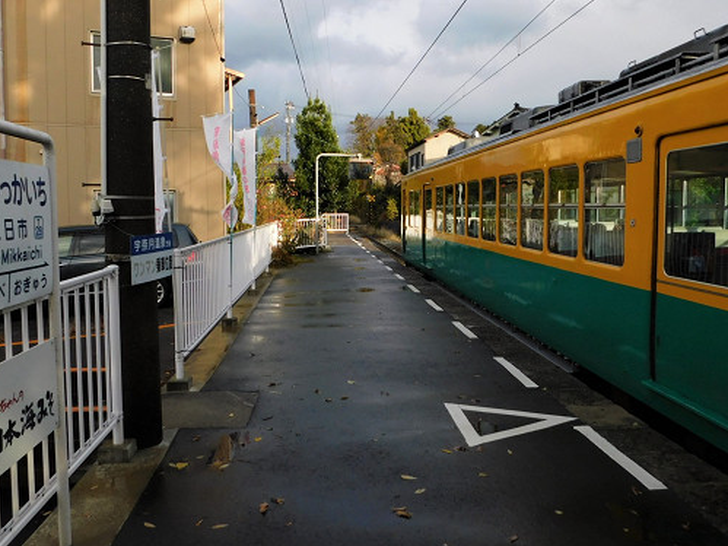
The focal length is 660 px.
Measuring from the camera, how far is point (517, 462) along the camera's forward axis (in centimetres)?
468

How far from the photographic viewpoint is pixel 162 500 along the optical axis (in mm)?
4073

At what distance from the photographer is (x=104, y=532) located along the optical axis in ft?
12.0

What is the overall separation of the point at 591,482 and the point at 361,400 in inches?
93.1

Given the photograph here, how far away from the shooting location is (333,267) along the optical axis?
20.0 m

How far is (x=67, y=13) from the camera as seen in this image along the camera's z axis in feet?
50.6

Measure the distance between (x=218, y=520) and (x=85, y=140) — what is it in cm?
1416

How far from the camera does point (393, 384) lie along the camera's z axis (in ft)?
22.0

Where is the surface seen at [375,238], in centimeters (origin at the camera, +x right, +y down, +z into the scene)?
(67, -199, 3784)

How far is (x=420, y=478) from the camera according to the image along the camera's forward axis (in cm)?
441

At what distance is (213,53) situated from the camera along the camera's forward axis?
17.0 metres

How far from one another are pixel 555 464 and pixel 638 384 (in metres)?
1.25

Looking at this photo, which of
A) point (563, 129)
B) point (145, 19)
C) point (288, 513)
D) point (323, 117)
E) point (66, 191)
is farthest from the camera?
point (323, 117)

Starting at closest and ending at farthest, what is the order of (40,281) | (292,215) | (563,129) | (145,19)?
(40,281) → (145,19) → (563,129) → (292,215)

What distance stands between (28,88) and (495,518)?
15700mm

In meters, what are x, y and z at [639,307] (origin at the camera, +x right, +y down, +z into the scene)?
(2.23, 0.27, 5.36)

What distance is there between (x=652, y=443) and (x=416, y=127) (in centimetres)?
5566

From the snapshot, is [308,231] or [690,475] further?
[308,231]

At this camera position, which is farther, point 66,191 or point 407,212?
point 407,212

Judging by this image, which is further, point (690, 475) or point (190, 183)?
point (190, 183)

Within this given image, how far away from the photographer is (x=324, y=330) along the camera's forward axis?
381 inches

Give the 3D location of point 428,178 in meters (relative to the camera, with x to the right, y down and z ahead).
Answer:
(1.55, -2.28, 15.82)

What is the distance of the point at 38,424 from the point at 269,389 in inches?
138
